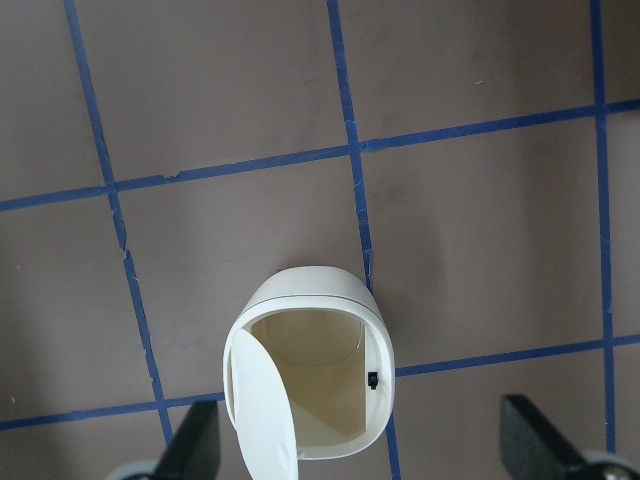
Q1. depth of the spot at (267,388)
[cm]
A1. Estimated at 33.5 centimetres.

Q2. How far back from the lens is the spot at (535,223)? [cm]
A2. Around 46.0 centimetres.

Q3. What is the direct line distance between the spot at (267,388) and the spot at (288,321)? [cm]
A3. Approximately 14.3 centimetres.

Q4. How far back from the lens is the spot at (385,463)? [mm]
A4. Around 513 millimetres.

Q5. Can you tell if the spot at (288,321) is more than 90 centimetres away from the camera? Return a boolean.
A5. False

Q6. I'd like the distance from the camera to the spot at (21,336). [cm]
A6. The spot at (21,336) sits about 48.9 centimetres away.

